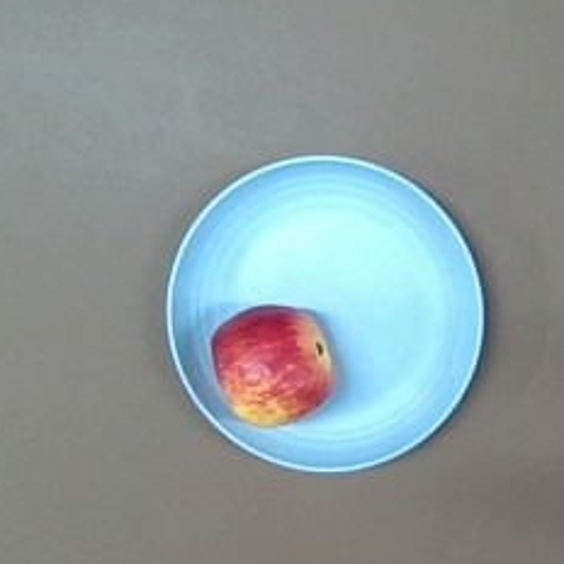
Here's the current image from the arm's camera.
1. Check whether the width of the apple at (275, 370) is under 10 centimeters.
Yes
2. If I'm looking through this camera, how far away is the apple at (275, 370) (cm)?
About 55.1 centimeters.
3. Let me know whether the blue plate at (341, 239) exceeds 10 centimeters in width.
Yes
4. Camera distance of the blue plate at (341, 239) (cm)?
60.0 centimeters, roughly.
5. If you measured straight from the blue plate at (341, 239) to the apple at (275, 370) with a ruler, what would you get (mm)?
Around 104 millimeters.
